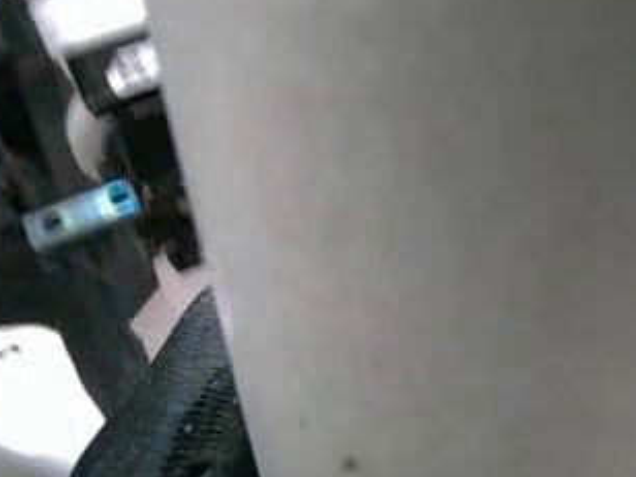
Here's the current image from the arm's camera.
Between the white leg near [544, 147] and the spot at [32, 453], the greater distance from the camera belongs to the spot at [32, 453].
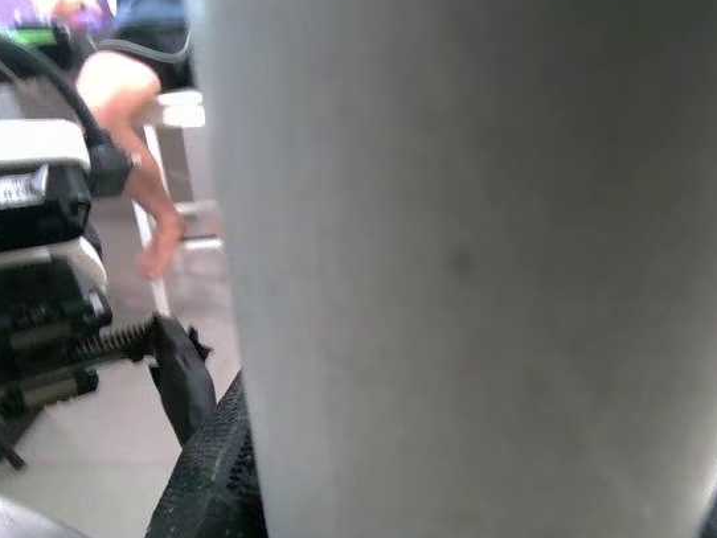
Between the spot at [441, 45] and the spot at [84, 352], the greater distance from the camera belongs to the spot at [84, 352].
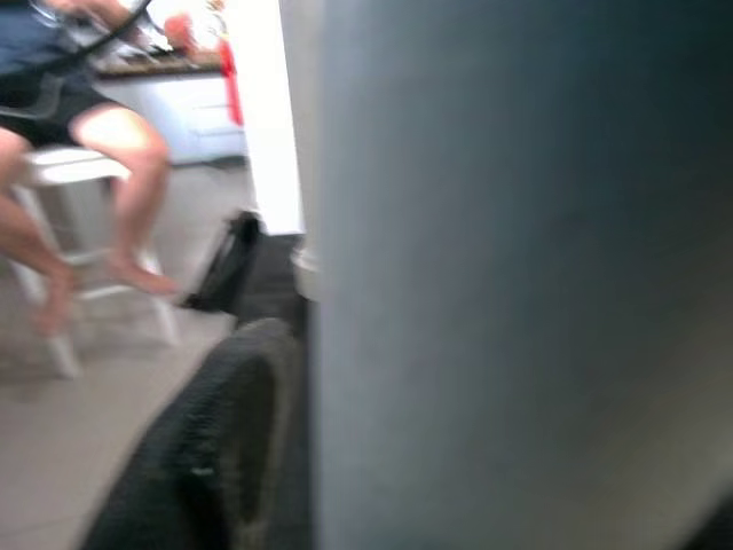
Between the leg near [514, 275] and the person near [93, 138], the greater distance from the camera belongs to the person.
